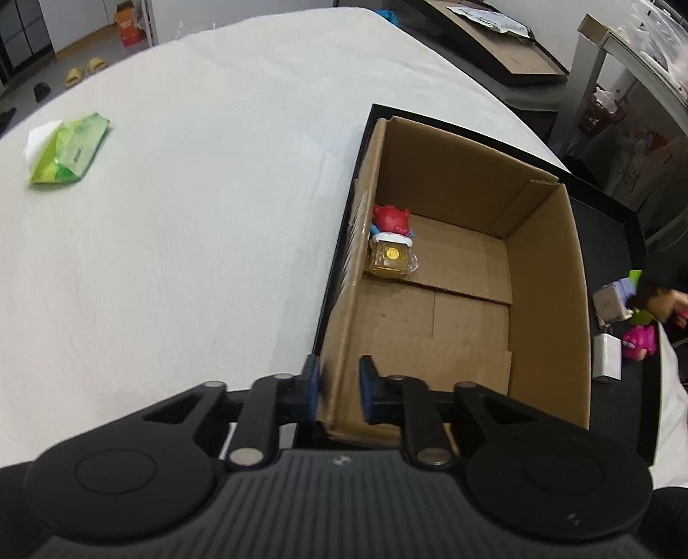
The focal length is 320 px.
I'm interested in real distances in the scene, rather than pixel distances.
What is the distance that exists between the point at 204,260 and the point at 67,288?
14.6 cm

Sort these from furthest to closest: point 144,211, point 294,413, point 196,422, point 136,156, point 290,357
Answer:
point 136,156 → point 144,211 → point 290,357 → point 294,413 → point 196,422

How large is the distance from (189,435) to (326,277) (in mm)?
190

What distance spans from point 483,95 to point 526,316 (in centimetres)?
37.0

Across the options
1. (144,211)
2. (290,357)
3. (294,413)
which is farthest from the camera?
(144,211)

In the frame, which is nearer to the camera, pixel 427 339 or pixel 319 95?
pixel 427 339

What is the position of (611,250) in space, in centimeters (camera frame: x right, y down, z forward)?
(35.7, -4.8, 30.7)

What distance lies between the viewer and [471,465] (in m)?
0.054

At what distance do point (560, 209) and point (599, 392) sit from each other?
20.2 cm

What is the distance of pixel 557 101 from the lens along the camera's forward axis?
0.515 metres

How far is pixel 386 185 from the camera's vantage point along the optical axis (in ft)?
0.816

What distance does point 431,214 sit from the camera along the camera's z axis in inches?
10.50

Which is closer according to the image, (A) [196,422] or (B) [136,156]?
(A) [196,422]

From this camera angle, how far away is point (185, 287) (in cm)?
23.0

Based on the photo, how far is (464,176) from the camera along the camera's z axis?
221mm

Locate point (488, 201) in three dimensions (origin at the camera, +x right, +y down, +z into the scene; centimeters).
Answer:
(12.1, -7.0, 23.7)

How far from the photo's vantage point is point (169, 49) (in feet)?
1.277

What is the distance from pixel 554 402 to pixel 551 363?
0.028m

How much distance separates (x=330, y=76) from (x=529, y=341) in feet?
1.303

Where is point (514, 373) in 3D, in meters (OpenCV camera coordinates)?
(0.136, 0.068, 0.218)

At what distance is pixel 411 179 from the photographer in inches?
9.36

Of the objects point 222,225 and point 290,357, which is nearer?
point 290,357

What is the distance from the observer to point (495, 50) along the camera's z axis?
1.676ft
